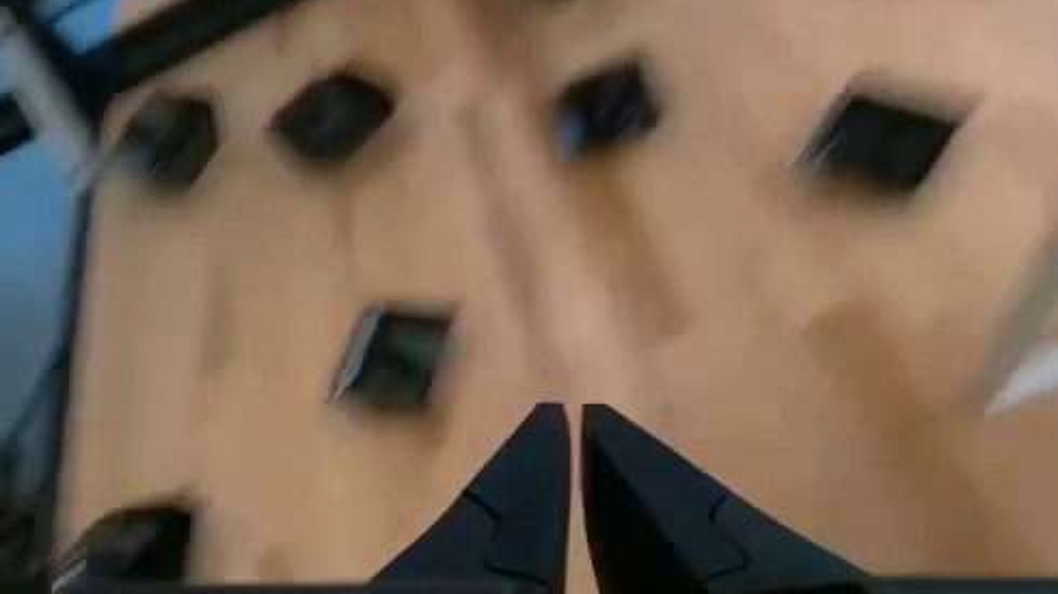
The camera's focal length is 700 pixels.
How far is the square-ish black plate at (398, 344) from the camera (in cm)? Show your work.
True size ≈ 6.1 cm
Edges: (380, 409), (404, 308)
Apparent size = sqrt((404 - 380)^2 + (409 - 308)^2) = 104 px
Distance = focal length * true size / apparent size = 700 * 6.1 / 104 = 41.1 cm
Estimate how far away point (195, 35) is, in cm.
63.8
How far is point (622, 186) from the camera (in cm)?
41.3
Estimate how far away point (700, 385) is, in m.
0.341
